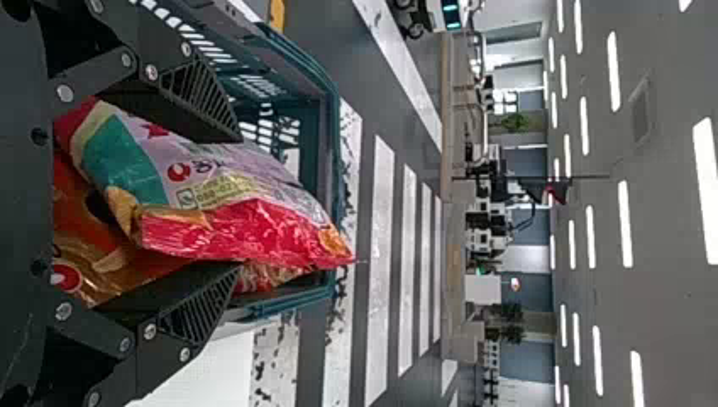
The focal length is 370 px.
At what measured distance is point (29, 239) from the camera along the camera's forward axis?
0.461 ft

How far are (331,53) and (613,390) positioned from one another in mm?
7033

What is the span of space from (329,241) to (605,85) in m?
7.64

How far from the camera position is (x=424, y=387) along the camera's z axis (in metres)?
4.80

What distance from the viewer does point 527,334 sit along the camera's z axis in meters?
13.37

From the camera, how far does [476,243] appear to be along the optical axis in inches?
344.56

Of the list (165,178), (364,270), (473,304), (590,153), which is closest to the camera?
(165,178)

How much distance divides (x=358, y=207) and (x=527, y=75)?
40.484 ft

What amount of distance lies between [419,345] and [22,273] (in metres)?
4.85

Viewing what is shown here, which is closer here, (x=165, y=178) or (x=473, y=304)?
(x=165, y=178)

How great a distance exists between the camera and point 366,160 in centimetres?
298.3

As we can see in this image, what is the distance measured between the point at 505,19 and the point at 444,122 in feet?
25.06

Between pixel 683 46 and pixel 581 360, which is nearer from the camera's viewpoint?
pixel 683 46

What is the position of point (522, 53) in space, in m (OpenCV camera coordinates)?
(5.429, -4.937, 12.142)

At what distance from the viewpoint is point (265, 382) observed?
5.578 ft

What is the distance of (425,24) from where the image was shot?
158.97 inches

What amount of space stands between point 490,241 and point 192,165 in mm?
9217

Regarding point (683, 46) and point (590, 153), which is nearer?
point (683, 46)

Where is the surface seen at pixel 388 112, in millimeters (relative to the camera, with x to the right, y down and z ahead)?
(285, -861, 3558)

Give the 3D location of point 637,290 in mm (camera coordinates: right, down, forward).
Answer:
(3782, 1211, 4942)

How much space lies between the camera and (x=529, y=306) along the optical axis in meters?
13.52

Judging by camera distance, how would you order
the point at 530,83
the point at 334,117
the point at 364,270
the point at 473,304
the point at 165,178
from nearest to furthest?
the point at 165,178
the point at 334,117
the point at 364,270
the point at 473,304
the point at 530,83

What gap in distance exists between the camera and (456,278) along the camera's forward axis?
22.593 feet
